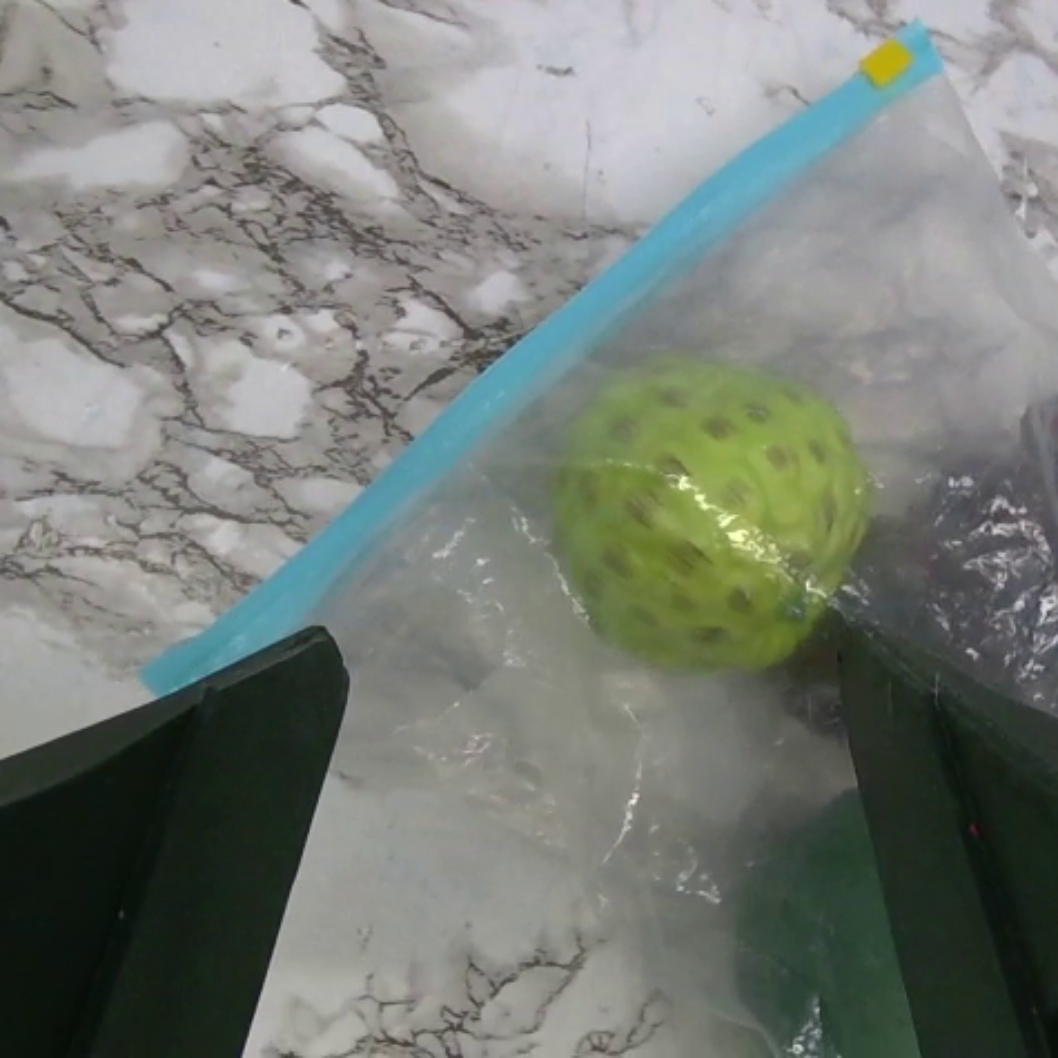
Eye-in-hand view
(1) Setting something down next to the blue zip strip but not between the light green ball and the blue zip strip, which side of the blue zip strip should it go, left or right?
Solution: left
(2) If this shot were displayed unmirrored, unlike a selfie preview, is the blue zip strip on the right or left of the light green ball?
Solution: left
